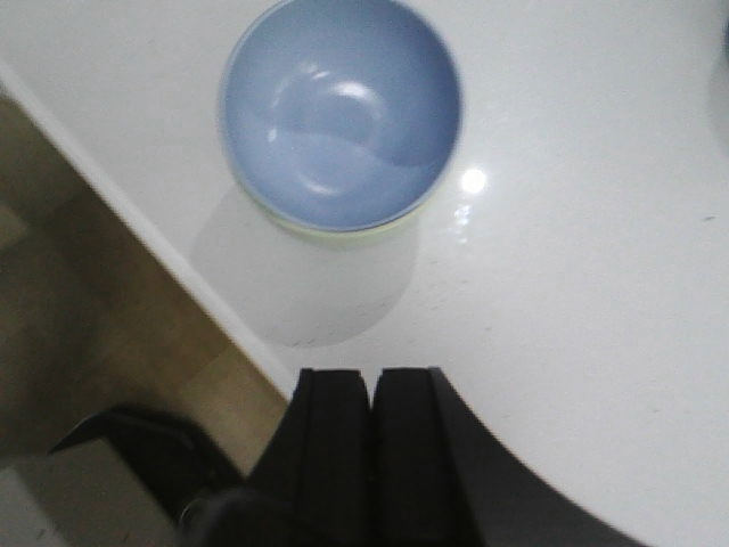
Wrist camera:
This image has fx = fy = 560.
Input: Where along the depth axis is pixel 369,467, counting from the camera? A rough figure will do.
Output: 0.09 m.
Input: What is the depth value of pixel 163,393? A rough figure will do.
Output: 1.03 m.
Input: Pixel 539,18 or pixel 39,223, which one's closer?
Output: Pixel 539,18.
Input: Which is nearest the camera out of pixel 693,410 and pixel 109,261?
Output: Pixel 693,410.
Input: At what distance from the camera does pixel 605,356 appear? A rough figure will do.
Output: 0.34 m.
